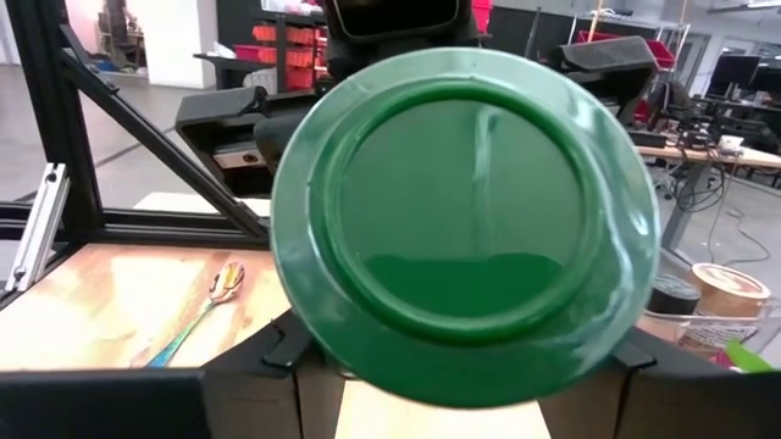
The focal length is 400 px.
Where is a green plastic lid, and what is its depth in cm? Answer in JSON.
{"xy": [465, 221], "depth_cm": 6.2}
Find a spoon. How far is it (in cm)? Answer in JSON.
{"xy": [228, 279], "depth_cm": 48.1}
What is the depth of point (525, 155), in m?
0.064
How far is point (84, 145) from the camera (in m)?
0.475
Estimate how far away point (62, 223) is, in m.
0.492
